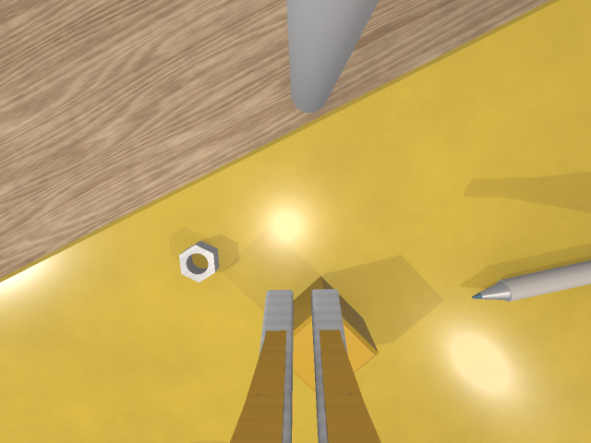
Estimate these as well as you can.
camera-to-pen at 538,282 distance: 14.5 cm
camera depth of the nut at 192,268: 14.9 cm
measured depth of the spot at 28,334: 16.0 cm
camera range to the spot at 187,432: 17.1 cm
